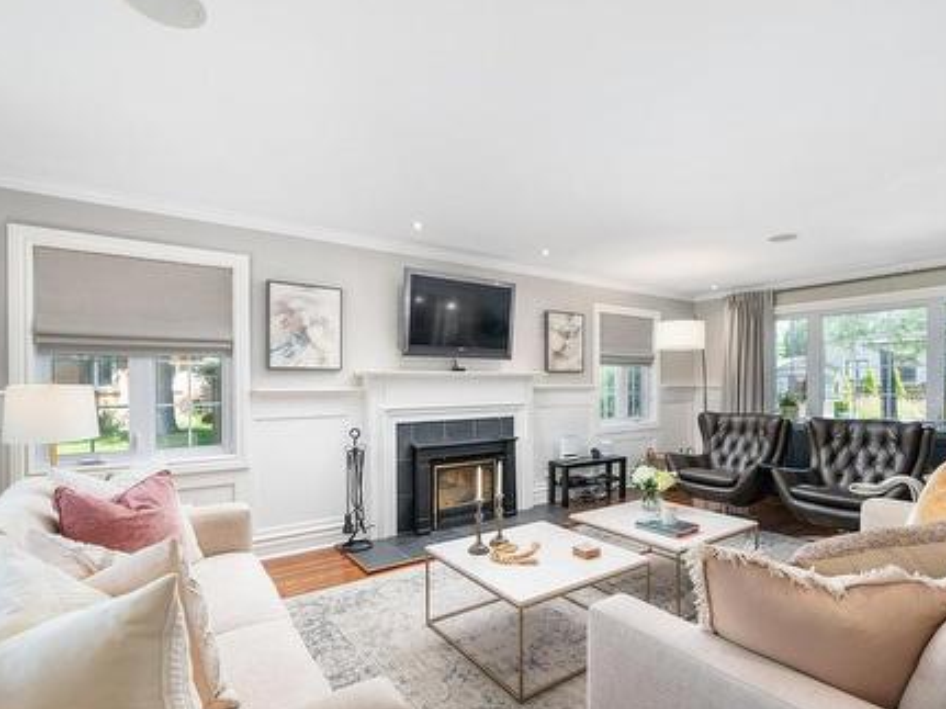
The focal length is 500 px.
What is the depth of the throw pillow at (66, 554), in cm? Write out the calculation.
Opposite edges: (21, 540), (108, 567)
Actual span ~ 23.3 cm
Apparent span = sqrt((108 - 21)**2 + (567 - 540)**2) = 91 px
Depth = focal length * actual span / apparent span = 500 * 23.3 / 91 = 128.0 cm
